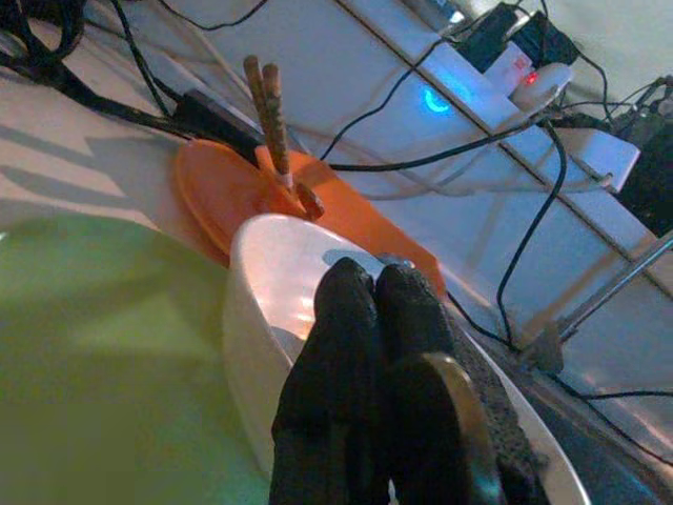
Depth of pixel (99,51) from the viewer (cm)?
Looks like 42.1 cm.
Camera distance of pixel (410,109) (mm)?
It's 470 mm away.
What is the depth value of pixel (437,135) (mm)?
I'd say 479 mm.
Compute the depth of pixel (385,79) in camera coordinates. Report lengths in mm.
459 mm or so.
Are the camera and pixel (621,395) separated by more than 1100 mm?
no
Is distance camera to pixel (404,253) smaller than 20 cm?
no
